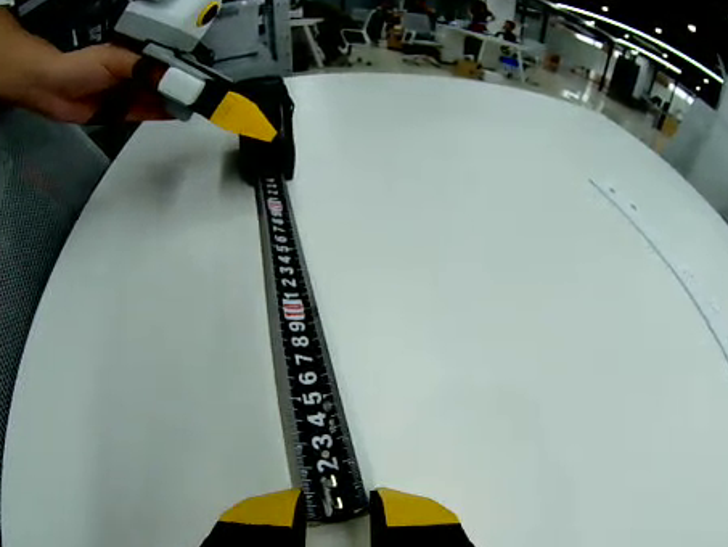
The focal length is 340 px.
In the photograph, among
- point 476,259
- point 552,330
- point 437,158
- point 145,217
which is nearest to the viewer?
point 552,330

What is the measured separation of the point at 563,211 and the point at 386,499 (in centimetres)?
28.3

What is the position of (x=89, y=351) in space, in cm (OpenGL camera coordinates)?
(-16.1, -4.0, -14.8)

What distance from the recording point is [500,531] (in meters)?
0.103

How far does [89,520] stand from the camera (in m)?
0.087

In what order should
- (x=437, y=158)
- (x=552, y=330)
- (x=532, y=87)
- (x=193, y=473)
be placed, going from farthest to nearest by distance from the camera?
1. (x=532, y=87)
2. (x=437, y=158)
3. (x=552, y=330)
4. (x=193, y=473)

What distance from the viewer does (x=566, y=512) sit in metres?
0.106

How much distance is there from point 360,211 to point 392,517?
0.210 m

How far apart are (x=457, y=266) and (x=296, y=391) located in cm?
12.5

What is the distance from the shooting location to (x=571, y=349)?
6.50 inches

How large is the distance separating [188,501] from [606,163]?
60.7 centimetres

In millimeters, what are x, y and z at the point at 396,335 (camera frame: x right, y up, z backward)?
(16, -31, -168)

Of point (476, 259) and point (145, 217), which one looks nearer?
point (476, 259)

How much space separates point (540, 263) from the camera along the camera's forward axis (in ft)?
0.698

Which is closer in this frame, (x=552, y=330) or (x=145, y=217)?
(x=552, y=330)

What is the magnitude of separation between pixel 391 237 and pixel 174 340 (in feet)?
0.493

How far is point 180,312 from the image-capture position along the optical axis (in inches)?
6.72

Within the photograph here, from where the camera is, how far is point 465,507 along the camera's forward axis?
0.111m

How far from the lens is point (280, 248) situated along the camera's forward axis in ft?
0.681

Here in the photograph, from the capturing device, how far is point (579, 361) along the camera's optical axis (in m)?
0.160

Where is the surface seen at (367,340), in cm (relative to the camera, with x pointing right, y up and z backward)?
(0.2, -3.3, -16.5)

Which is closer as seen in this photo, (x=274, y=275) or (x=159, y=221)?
(x=274, y=275)
